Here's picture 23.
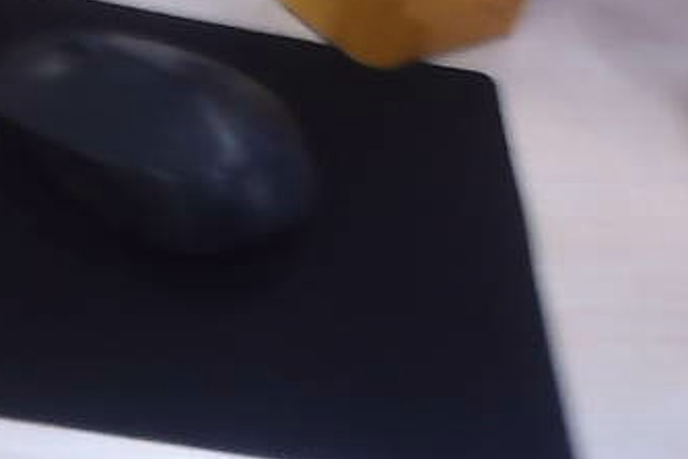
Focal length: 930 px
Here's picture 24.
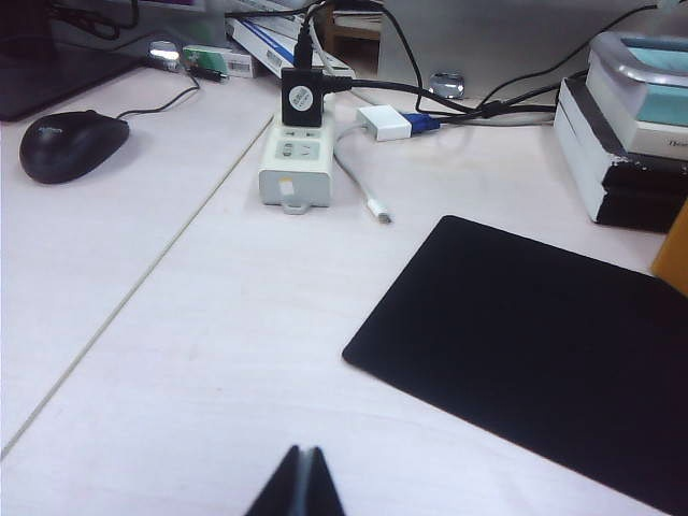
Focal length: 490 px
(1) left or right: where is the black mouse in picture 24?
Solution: left
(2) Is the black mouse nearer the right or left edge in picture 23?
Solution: left
